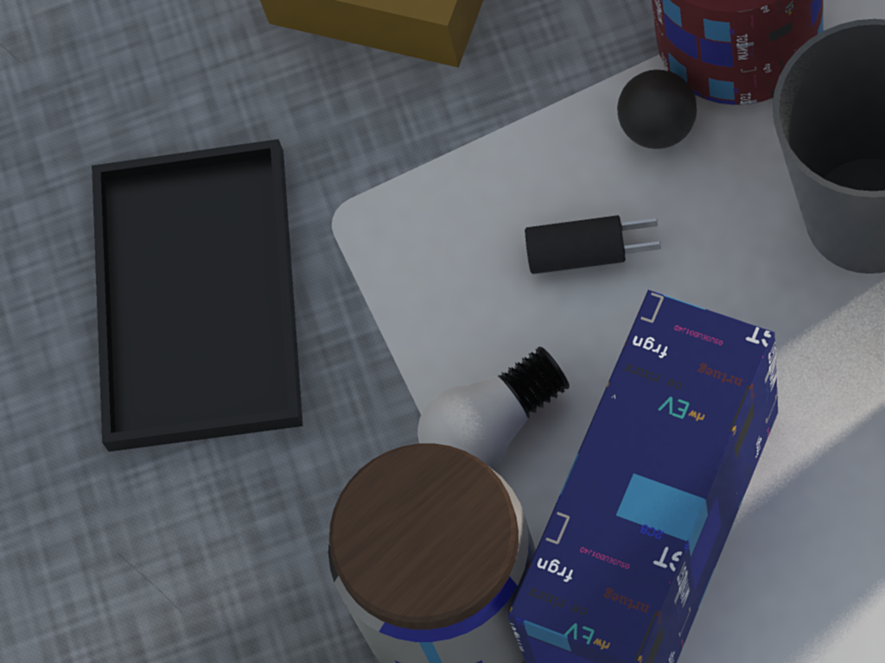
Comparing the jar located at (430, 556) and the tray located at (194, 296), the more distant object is the tray.
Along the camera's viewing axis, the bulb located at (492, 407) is 123 cm out.
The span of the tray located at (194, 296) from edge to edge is 10 cm.
